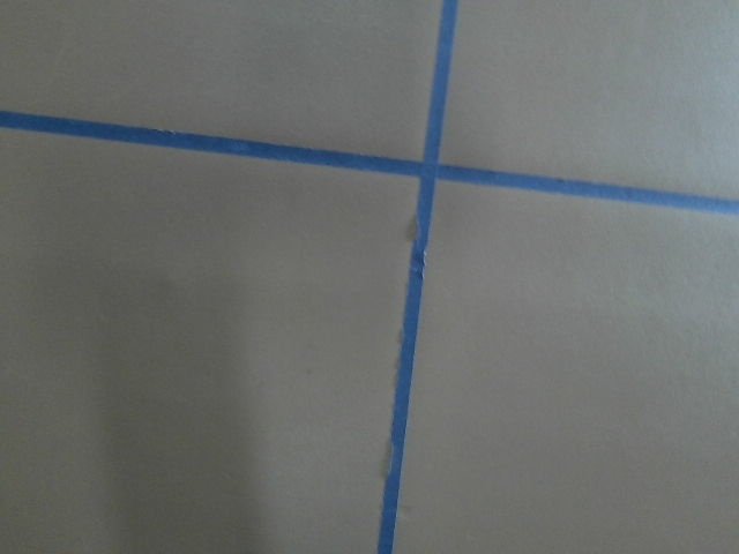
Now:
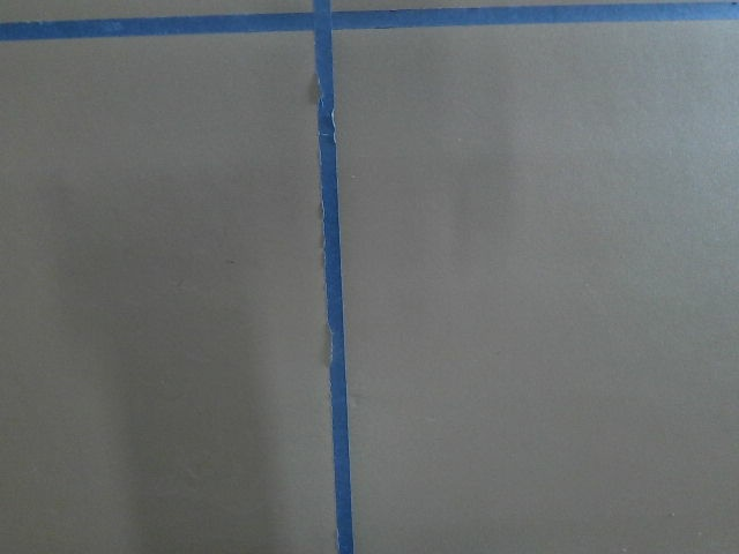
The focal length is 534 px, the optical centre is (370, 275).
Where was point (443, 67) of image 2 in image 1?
[528, 225]
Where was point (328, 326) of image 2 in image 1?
[390, 441]
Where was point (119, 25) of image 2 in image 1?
[245, 146]
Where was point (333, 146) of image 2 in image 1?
[420, 280]
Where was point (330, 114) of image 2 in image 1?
[422, 252]
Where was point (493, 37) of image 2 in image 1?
[574, 206]
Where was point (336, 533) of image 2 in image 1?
out of view
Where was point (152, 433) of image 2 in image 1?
[210, 522]
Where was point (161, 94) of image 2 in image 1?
[273, 212]
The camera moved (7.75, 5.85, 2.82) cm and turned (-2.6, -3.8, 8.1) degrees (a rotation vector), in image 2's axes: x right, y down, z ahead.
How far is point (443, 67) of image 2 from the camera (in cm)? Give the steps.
In image 1: (528, 225)
Lens distortion: small
Corrected for the turn = (528, 225) rotated by (2.6, 3.8, -8.1) degrees = (558, 174)
Shift in x = 558 - 443 = 115 px
Pixels from centre = 558 - 370 = 188 px
Depth = (focal length · move right - pixels from centre · move ahead) / shift = (534 · 7.75 - 188 · 2.82) / 115 = (4138.5 - 530.16) / 115 = 3608.34 / 115 = 31.4 cm
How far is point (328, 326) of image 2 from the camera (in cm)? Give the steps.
In image 1: (390, 441)
Lens distortion: small
Corrected for the turn = (390, 441) rotated by (2.6, 3.8, -8.1) degrees = (446, 409)
Shift in x = 446 - 328 = 118 px
Pixels from centre = 446 - 370 = 76 px
Depth = (focal length · move right - pixels from centre · move ahead) / shift = (534 · 7.75 - 76 · 2.82) / 118 = (4138.5 - 214.32) / 118 = 3924.18 / 118 = 33.3 cm
